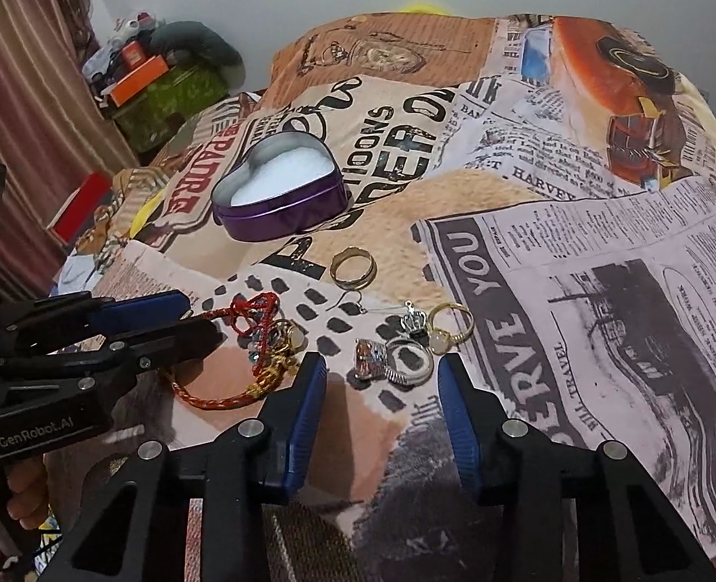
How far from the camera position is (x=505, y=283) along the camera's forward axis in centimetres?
15.3

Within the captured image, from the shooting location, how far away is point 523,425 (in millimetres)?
76

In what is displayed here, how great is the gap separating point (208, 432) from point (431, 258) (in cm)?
12.9

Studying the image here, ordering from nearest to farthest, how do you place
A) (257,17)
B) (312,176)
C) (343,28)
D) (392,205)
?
(392,205) < (312,176) < (343,28) < (257,17)

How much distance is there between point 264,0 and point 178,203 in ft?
4.712

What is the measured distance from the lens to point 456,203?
18.8 centimetres

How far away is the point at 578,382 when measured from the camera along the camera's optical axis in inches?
4.55

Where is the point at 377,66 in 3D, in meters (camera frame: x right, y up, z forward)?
(0.025, 0.346, 0.450)

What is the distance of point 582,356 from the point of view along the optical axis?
0.124 meters

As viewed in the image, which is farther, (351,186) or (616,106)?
(616,106)

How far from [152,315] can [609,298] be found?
24.5 centimetres

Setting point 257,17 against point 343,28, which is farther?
point 257,17

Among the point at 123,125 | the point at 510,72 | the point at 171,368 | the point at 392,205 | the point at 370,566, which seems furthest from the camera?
the point at 123,125

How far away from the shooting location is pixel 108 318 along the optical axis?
0.147 metres

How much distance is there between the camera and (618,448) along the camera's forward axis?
59 mm

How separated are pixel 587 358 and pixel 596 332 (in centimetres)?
1.8

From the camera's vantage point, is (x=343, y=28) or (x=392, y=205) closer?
(x=392, y=205)

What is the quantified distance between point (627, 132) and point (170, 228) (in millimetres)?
528

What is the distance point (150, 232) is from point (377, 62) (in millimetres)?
420

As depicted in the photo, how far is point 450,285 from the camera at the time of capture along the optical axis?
0.156 m

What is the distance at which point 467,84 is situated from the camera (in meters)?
0.302

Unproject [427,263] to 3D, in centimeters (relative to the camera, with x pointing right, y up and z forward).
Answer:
(3.4, 1.3, 16.7)

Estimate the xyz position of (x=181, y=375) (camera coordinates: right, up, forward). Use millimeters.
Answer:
(-81, -39, 139)
